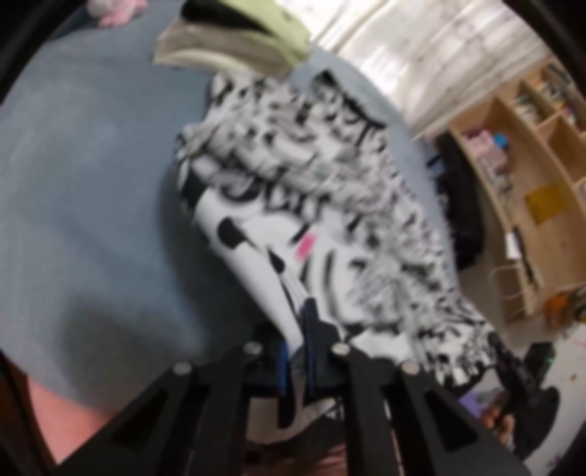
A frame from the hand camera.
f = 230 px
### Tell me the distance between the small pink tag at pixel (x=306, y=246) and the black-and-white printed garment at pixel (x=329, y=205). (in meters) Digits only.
0.100

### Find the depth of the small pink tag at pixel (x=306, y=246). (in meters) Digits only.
0.275

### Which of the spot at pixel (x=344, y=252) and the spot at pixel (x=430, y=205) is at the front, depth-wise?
spot at pixel (x=344, y=252)

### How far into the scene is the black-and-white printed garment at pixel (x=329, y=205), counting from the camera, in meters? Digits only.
0.341

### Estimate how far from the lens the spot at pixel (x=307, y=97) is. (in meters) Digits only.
0.447

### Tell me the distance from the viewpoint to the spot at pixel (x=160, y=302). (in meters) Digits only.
0.173

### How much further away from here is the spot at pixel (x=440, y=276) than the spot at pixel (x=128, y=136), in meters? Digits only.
0.286

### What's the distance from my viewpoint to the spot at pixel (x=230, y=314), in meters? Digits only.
0.205

